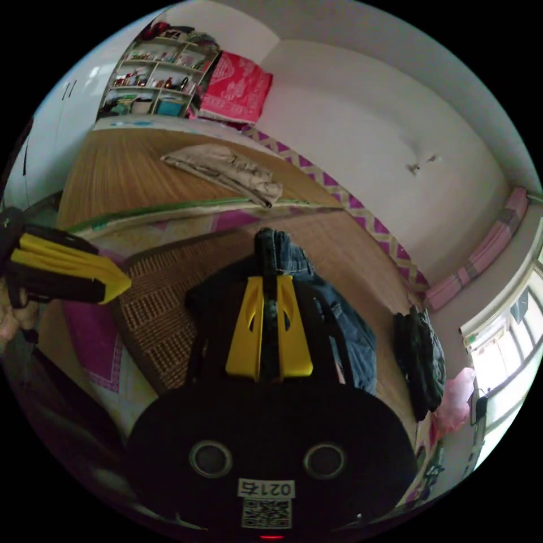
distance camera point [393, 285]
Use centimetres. 99.8 centimetres.
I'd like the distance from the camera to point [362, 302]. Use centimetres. 56.4 centimetres.
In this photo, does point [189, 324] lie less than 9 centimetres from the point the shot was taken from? No.
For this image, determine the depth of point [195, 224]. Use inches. 14.4 inches.
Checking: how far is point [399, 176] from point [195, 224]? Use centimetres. 206.1 centimetres.
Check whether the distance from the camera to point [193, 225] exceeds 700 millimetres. No.
